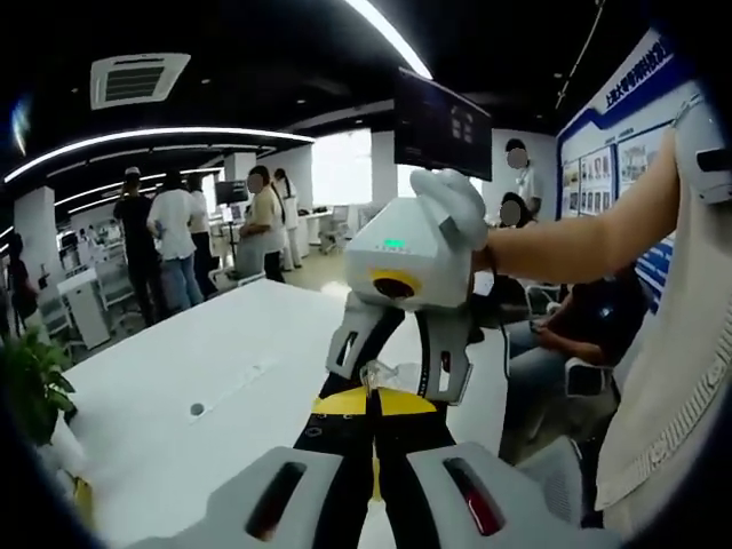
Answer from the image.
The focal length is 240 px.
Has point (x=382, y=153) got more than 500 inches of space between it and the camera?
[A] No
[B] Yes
A
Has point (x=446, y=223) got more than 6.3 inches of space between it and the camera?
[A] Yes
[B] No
B
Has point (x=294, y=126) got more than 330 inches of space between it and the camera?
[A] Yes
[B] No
B
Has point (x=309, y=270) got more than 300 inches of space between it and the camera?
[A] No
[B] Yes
A
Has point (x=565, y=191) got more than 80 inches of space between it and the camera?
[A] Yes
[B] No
A
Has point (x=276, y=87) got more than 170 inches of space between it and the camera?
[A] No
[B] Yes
A
